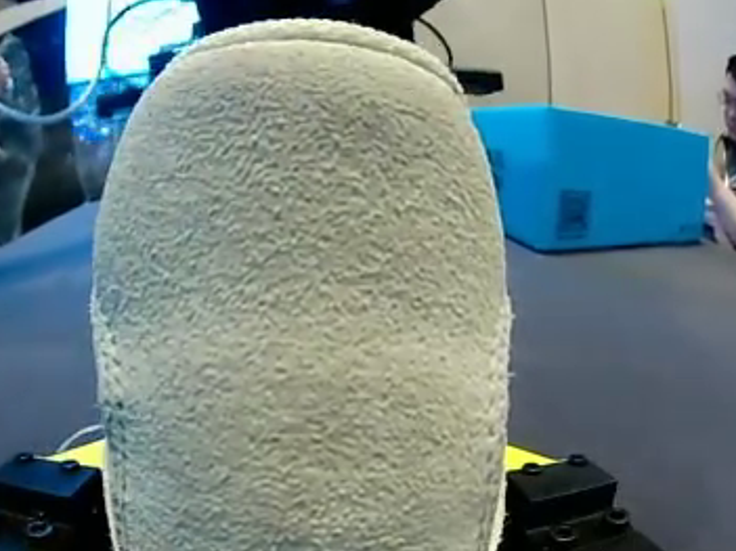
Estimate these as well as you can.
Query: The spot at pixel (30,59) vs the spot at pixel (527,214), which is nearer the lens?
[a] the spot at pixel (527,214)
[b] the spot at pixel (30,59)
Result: a
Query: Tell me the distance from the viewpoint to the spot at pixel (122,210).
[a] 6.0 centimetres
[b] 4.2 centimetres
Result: a
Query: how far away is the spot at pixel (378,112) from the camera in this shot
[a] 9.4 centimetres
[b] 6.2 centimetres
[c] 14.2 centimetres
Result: b
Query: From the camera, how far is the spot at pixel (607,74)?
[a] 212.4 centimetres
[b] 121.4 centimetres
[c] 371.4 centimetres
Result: a
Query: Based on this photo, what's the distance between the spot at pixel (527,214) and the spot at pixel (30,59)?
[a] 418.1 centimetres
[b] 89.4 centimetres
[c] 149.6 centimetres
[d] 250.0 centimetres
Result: d
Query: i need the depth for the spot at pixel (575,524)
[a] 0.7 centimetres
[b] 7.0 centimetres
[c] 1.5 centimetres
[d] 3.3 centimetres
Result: b
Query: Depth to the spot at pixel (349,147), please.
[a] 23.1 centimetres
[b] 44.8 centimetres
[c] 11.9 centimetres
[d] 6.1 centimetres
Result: d
